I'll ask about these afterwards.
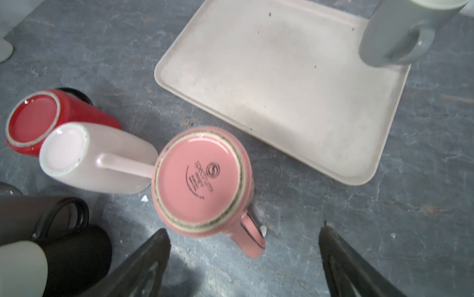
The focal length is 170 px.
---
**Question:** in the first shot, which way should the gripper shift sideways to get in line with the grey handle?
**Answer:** right

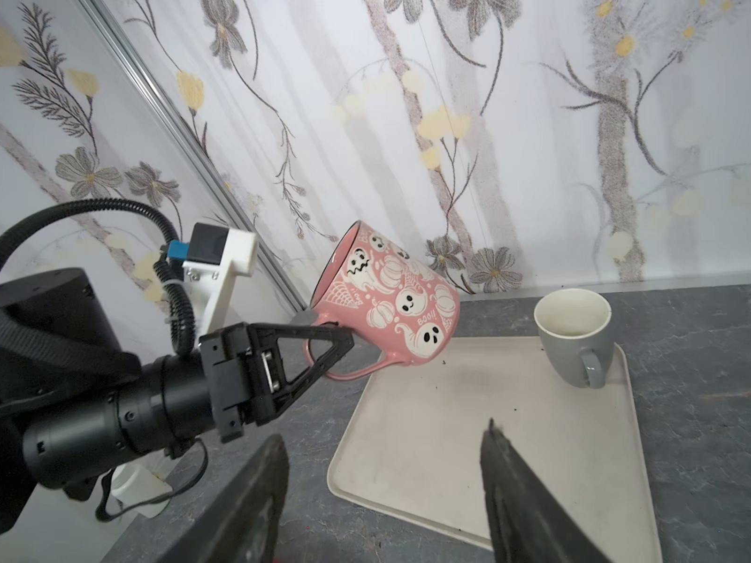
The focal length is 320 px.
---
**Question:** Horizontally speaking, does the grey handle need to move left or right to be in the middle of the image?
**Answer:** left

